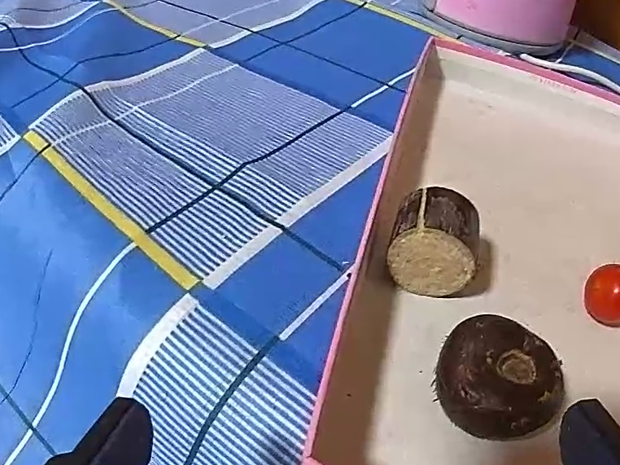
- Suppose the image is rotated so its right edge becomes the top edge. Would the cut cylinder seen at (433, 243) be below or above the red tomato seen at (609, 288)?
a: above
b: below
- b
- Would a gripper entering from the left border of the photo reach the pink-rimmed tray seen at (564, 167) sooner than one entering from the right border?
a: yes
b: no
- b
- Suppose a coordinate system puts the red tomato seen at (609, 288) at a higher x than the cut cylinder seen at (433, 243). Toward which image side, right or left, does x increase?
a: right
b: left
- a
